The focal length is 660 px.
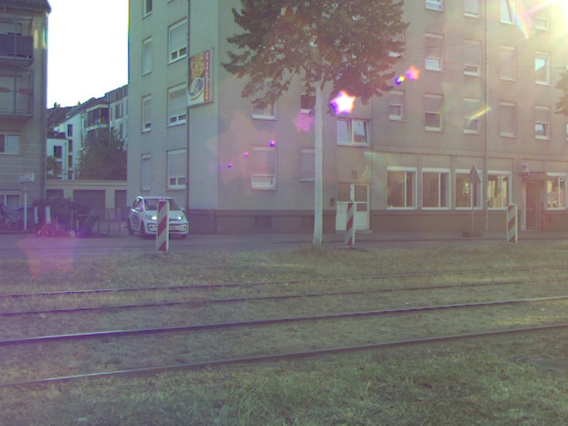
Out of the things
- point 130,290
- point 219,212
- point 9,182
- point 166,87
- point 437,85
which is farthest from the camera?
point 9,182

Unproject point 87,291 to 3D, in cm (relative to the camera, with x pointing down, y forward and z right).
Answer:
(109, 920, -283)

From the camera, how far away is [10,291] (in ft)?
29.0

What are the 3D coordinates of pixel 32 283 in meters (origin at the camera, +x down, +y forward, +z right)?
(1.03, 9.48, -3.78)

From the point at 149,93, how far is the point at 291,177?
819cm

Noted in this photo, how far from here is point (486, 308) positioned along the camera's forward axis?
9.09m

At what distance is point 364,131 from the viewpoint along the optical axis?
29.8m

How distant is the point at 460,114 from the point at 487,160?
102 inches

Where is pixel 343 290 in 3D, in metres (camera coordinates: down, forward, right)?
(1.11, 10.16, 0.85)

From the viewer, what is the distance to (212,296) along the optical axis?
9044 millimetres

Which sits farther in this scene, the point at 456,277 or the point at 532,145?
the point at 532,145

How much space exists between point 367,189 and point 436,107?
5591 millimetres

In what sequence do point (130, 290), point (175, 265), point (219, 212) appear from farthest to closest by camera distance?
1. point (219, 212)
2. point (175, 265)
3. point (130, 290)

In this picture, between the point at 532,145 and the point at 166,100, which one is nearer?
the point at 166,100

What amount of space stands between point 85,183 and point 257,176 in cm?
2229

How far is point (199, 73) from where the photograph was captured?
25.8 m

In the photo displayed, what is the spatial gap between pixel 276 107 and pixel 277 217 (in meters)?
4.29

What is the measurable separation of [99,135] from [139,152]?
133 feet

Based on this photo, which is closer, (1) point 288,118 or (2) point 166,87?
(1) point 288,118

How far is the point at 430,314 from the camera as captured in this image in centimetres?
843

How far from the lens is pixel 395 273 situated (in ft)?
40.9

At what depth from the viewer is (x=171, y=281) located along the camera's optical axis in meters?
10.2

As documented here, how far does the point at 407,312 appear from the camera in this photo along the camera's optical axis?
849 cm
